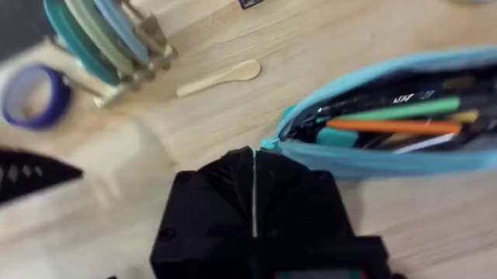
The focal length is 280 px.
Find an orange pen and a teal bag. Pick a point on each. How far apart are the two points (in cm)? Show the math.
Orange pen: pixel (420, 127), depth ≈ 25.2 cm
Teal bag: pixel (351, 163), depth ≈ 24.1 cm
Difference in the image plane ≈ 7.2 cm
Depth difference = 25.2 − 24.1 = 1.1 cm
Distance = √(difference in the image plane² + depth difference²) = √(7.2² + 1.1²) = 7.3 cm
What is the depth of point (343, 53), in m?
0.324
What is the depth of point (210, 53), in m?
0.366
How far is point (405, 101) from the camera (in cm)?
25.7
